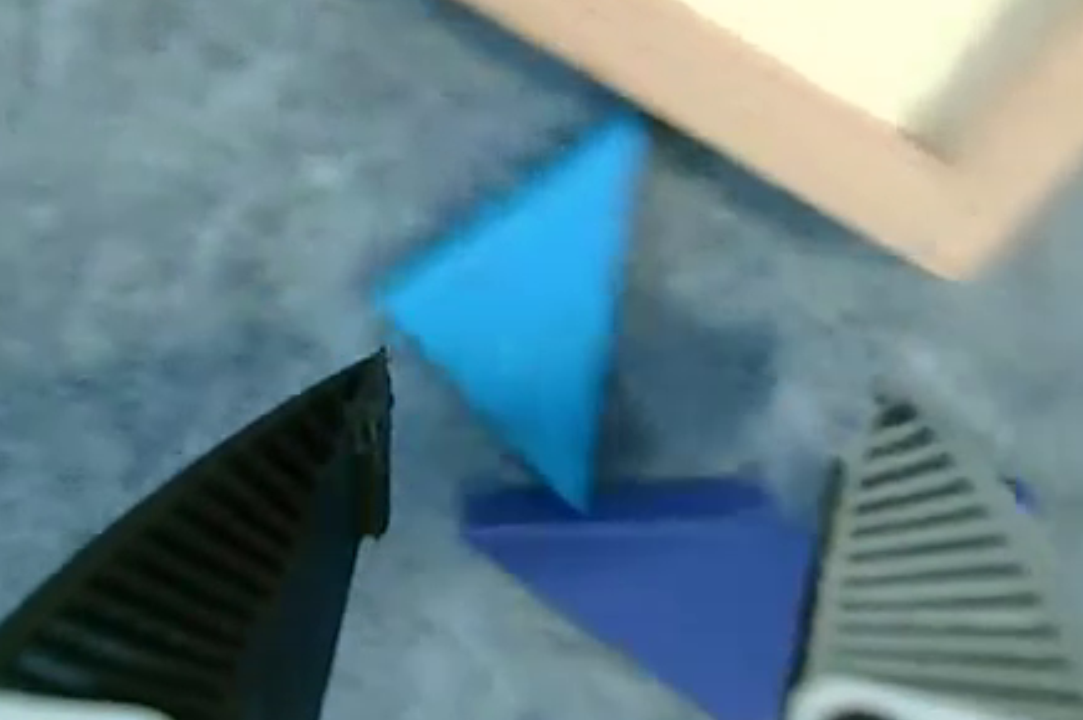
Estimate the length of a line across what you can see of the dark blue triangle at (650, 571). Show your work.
Physical span ≈ 2.6 cm
Endpoints: (601, 641), (715, 479)
Apparent span = √((715 - 601)² + (641 - 479)²) = 198 px
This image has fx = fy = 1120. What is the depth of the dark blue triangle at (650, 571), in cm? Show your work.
Distance = focal length · physical span / apparent span = 1120 · 2.6 / 198 = 14.7 cm
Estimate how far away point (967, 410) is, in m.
0.135
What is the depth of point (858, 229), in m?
0.127
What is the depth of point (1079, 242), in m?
0.125
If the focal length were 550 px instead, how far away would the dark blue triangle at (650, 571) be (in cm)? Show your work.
Distance = focal length · physical span / apparent span = 550 · 2.6 / 198 = 7.2 cm
